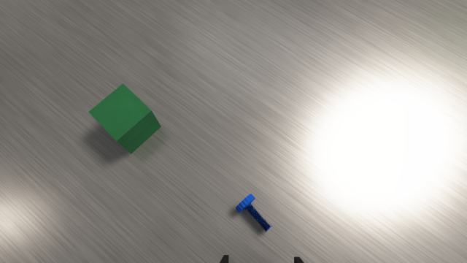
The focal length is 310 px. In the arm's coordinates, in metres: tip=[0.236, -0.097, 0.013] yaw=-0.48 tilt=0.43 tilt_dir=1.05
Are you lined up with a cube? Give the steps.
Cube: pixel (125, 118)
Where the gripper would land: (254, 256)
Error right in the image ≈ -0.085 m
Error up in the image ≈ 0.082 m
Image right, in the arm's axes = (cos(yaw), sin(yaw)) = (cos(-0.48), sin(-0.48)) = (0.887, -0.462)
Image up, in the arm's axes = (-sin(yaw), cos(yaw)) = (0.462, 0.887)
Move = error right × image right + error up × image up = -0.085 × (0.887, -0.462) + 0.082 × (0.462, 0.887) = (-0.038, 0.112) m
Target = tip + move = (0.236, -0.097) + (-0.038, 0.112) = (0.198, 0.015) m
Distance to move = √((-0.038)² + 0.112²) = 0.118 m
Lined up (within 0.02 m)? 0.118 ≥ 0.02, so no
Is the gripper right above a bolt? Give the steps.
Bolt: pixel (252, 211)
Where the gripper would land: (254, 256)
Error right in the image ≈ -0.002 m
Error up in the image ≈ 0.027 m
Image right, in the arm's axes = (cos(yaw), sin(yaw)) = (cos(-0.48), sin(-0.48)) = (0.887, -0.462)
Image up, in the arm's axes = (-sin(yaw), cos(yaw)) = (0.462, 0.887)
Move = error right × image right + error up × image up = -0.002 × (0.887, -0.462) + 0.027 × (0.462, 0.887) = (0.011, 0.025) m
Target = tip + move = (0.236, -0.097) + (0.011, 0.025) = (0.247, -0.072) m
Distance to move = √(0.011² + 0.025²) = 0.027 m
Lined up (within 0.02 m)? 0.027 ≥ 0.02, so no
